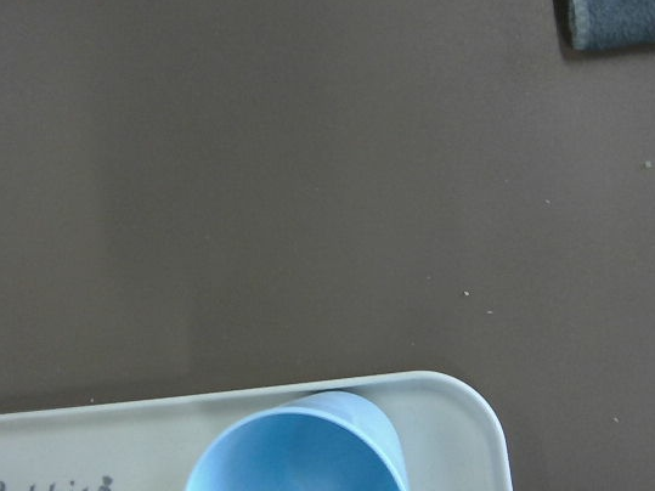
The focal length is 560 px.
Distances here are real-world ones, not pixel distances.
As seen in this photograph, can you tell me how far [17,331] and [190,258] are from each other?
0.336ft

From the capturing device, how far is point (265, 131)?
0.278 metres

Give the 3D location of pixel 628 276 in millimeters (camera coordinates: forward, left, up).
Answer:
(240, -131, -13)

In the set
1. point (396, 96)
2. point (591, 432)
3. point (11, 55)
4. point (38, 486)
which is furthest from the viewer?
point (11, 55)

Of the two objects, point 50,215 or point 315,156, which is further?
point 50,215

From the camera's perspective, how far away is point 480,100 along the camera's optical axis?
0.845 feet

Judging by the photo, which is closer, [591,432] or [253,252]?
[591,432]

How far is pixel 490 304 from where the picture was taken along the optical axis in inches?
9.87

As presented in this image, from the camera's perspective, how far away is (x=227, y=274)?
277 mm

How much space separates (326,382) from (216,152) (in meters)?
0.125

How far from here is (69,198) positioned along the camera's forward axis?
298mm

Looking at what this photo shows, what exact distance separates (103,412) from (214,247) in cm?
9.9

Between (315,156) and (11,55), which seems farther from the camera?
(11,55)

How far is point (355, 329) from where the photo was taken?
0.861ft

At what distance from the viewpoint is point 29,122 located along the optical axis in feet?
1.002

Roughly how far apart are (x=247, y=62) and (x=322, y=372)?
15.6cm

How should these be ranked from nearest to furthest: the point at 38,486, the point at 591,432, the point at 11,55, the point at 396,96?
the point at 591,432, the point at 396,96, the point at 38,486, the point at 11,55

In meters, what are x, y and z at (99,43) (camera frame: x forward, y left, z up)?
(0.300, 0.119, 0.106)

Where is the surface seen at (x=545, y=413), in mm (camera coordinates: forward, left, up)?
(243, -96, -74)

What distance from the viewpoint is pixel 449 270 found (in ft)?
0.838

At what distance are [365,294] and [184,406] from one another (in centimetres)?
10.4

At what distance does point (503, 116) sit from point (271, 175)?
11.3 cm

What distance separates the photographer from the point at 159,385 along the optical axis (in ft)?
0.920
